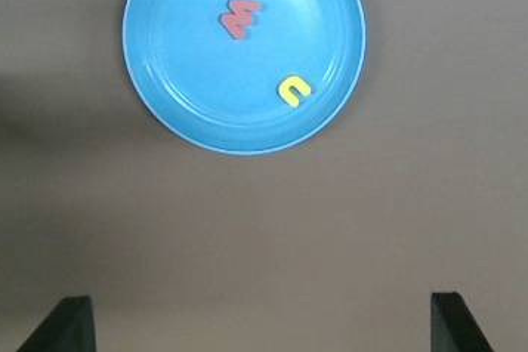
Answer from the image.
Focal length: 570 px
Which side would I find the blue plate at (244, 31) on relative to my fingers, left or right? Left
